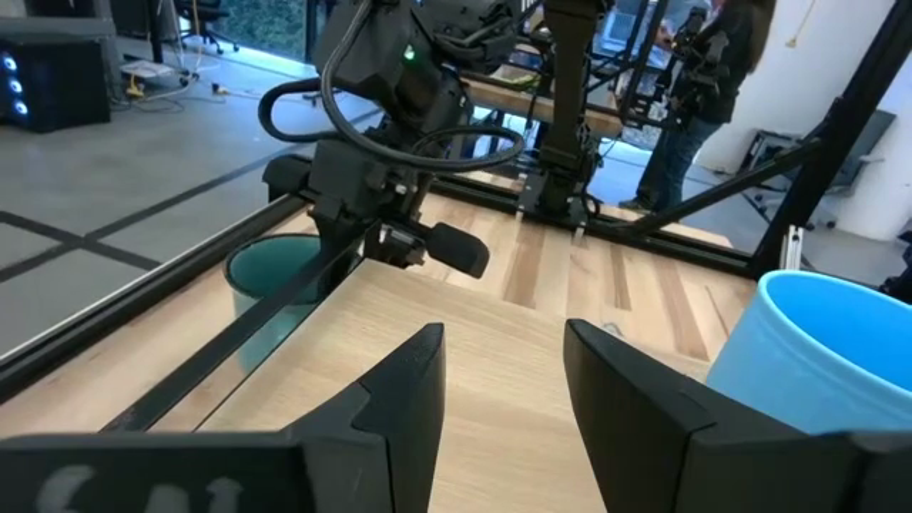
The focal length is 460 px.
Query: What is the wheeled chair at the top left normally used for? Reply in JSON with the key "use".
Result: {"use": "sitting"}
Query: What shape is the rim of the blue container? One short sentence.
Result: The rim of the blue container is round.
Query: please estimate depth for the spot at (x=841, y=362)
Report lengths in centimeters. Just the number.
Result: 14.4
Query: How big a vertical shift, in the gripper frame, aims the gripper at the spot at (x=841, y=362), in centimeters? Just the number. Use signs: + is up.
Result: -2.4
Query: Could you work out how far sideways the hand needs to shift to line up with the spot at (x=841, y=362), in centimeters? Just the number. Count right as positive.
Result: 11.0
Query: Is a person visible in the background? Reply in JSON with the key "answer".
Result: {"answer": "yes"}
